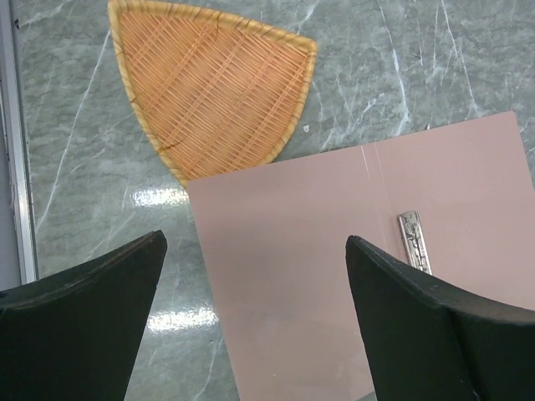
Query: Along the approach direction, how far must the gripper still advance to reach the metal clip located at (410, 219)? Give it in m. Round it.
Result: 0.18 meters along the approach axis.
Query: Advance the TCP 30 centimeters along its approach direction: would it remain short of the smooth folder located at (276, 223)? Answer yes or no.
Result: no
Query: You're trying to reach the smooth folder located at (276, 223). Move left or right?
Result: Right for the smooth folder located at (276, 223).
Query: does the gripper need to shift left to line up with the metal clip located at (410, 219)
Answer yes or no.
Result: no
